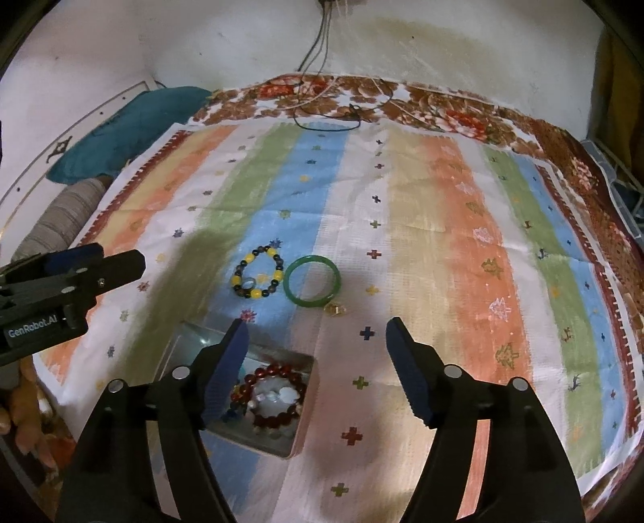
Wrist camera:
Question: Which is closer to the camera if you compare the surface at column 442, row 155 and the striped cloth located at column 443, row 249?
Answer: The striped cloth located at column 443, row 249 is closer to the camera.

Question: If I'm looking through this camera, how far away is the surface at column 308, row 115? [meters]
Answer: Close to 0.658 m.

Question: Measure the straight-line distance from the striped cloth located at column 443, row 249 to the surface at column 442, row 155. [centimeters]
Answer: It's about 31.5 cm.

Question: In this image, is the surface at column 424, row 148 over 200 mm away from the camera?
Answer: Yes.

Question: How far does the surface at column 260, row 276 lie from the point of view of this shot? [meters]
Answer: The surface at column 260, row 276 sits about 0.322 m away.

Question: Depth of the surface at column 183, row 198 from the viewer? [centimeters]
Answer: The camera is 43.9 cm from the surface at column 183, row 198.

